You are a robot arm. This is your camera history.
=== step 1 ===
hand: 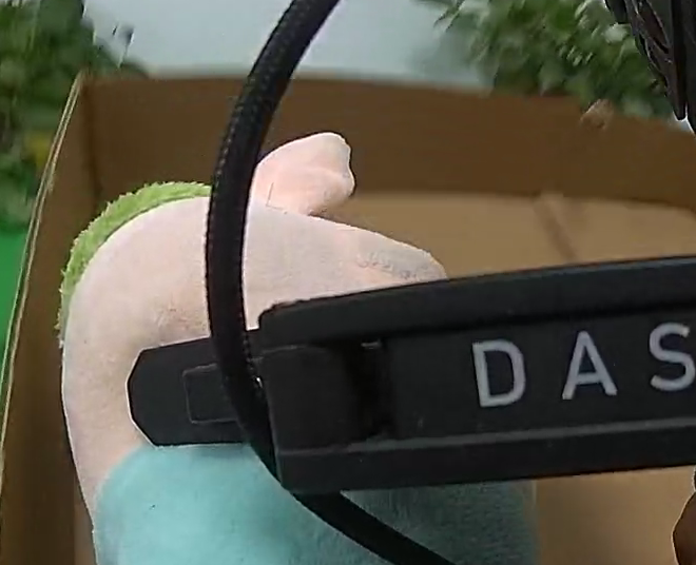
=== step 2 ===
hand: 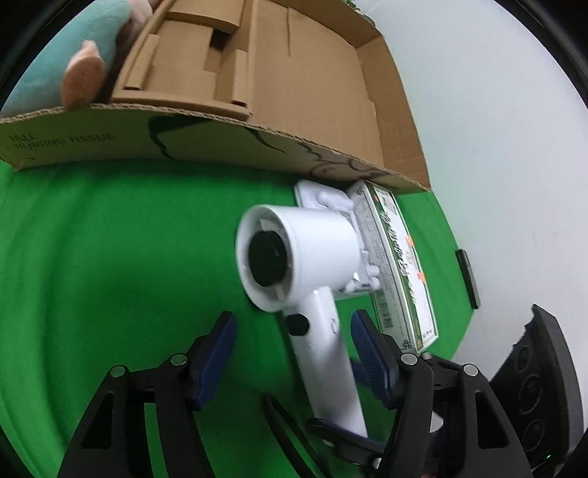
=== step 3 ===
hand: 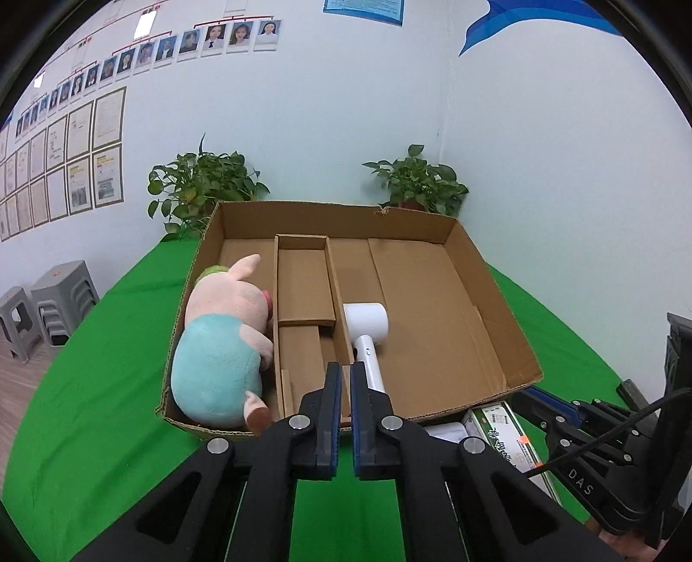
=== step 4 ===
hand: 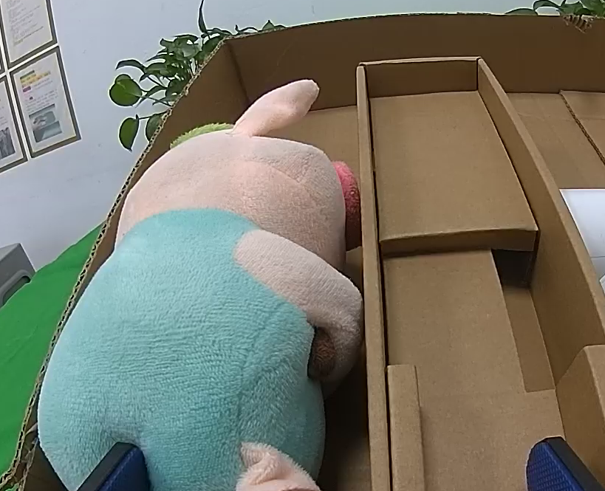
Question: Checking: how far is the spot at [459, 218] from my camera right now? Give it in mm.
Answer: Around 187 millimeters

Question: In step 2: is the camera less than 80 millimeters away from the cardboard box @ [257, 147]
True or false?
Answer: False

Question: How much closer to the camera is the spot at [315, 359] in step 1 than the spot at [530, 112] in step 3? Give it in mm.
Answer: 496 millimeters

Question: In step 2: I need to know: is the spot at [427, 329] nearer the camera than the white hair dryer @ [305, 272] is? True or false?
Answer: False

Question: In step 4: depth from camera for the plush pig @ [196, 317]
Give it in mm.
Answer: Around 111 millimeters

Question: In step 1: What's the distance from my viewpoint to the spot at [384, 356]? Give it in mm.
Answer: Around 64 millimeters

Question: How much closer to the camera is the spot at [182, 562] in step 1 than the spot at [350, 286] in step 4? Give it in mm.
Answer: 55 millimeters

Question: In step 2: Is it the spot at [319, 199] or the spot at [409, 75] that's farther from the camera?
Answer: The spot at [409, 75]

